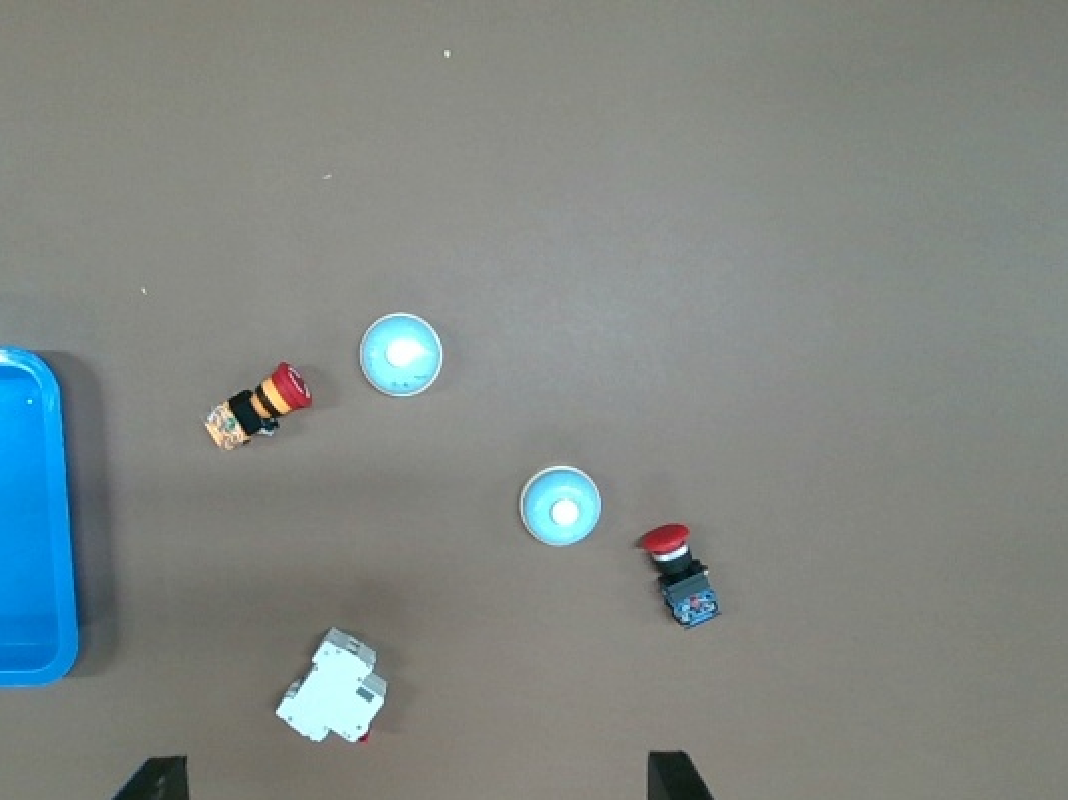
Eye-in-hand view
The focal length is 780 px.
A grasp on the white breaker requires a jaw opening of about 60 millimetres.
